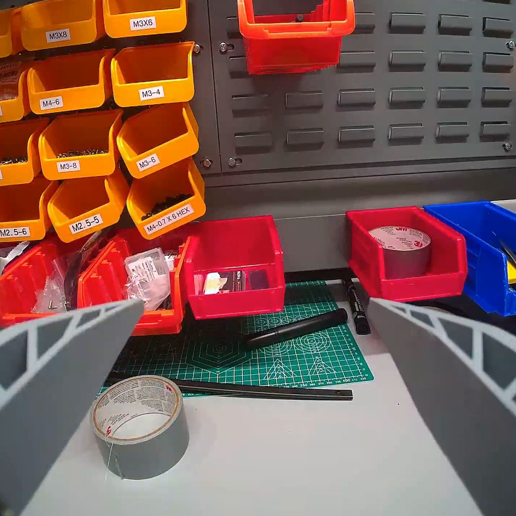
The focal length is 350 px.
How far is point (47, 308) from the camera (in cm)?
37.7
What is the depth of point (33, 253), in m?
0.412
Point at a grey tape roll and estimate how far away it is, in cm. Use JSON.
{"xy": [136, 419], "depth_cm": 34.5}
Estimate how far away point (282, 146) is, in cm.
49.1
